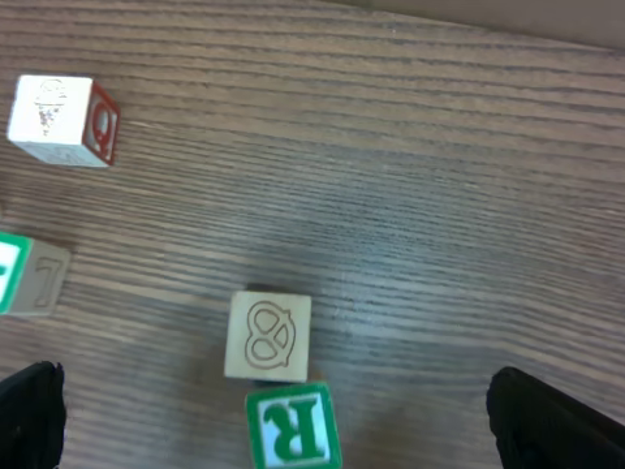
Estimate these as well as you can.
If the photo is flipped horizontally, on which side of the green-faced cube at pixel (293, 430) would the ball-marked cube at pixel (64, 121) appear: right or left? right
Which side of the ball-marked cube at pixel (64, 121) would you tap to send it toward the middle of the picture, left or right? left
